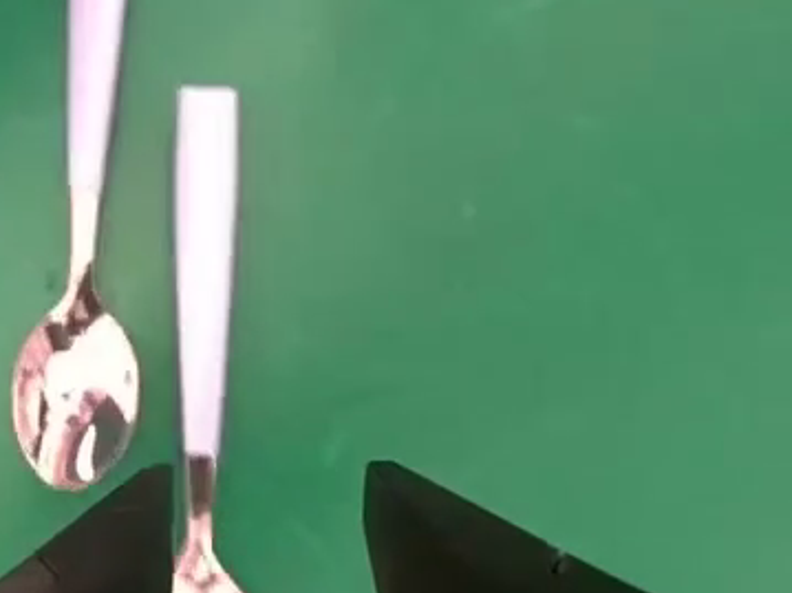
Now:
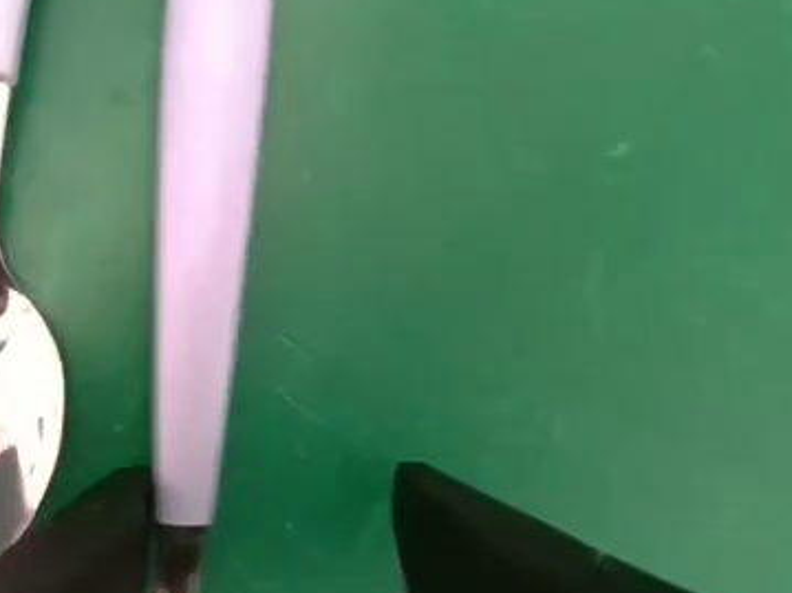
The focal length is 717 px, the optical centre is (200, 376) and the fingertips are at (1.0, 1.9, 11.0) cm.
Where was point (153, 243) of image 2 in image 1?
[175, 288]
